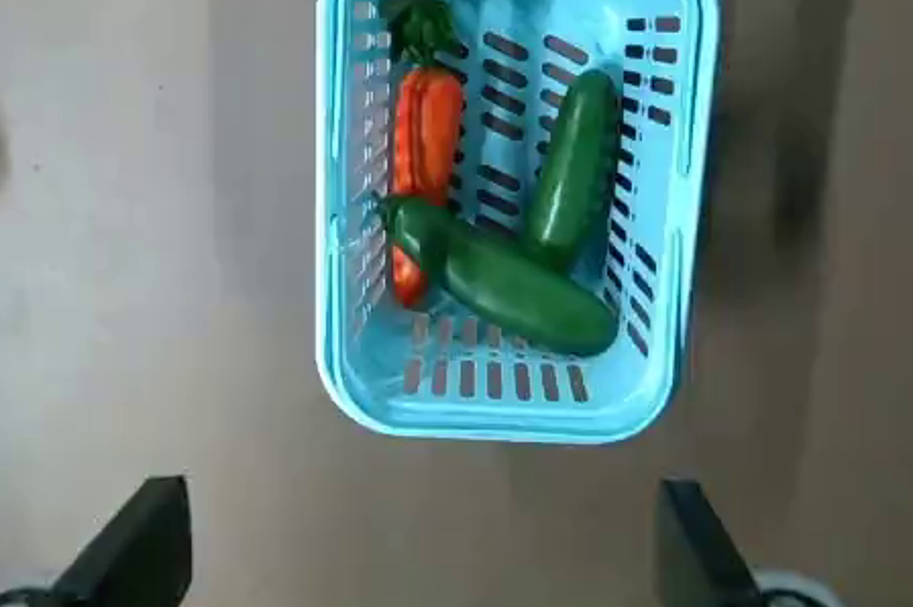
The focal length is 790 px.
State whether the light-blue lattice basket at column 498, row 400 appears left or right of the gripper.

right

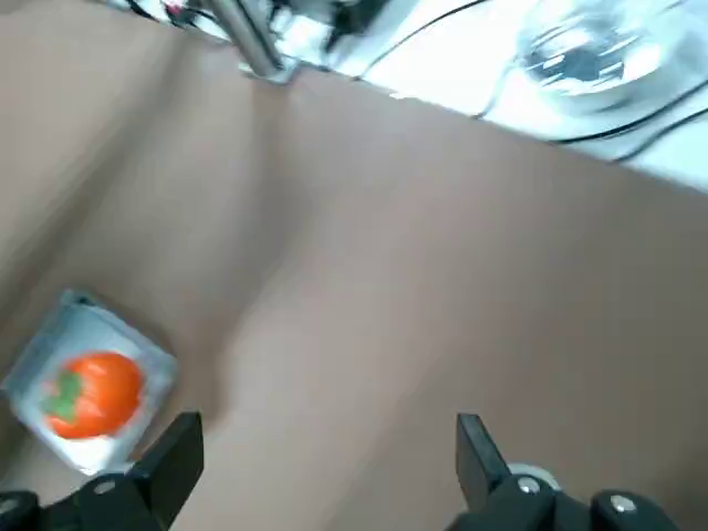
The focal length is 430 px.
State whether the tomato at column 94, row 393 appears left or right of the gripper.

left

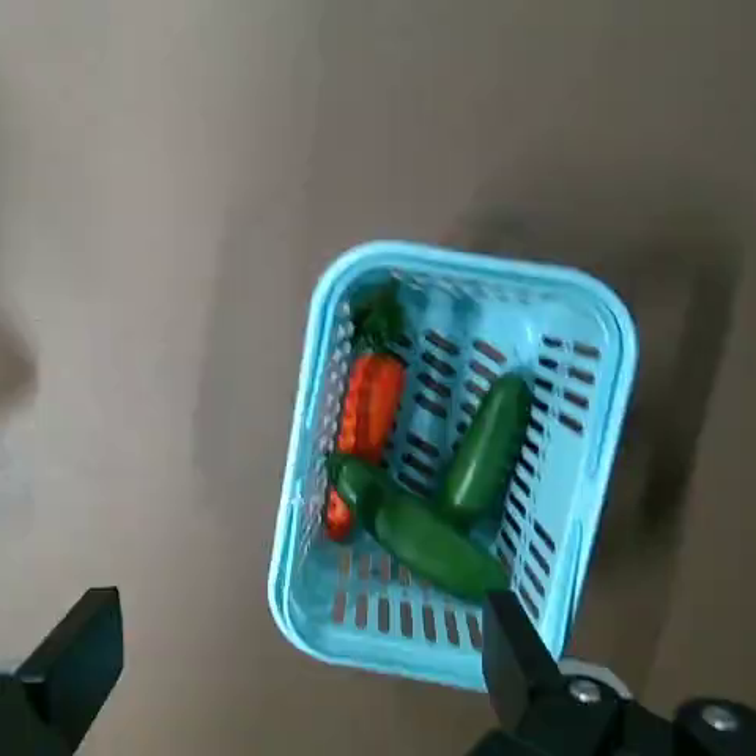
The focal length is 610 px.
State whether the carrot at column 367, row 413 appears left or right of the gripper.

right

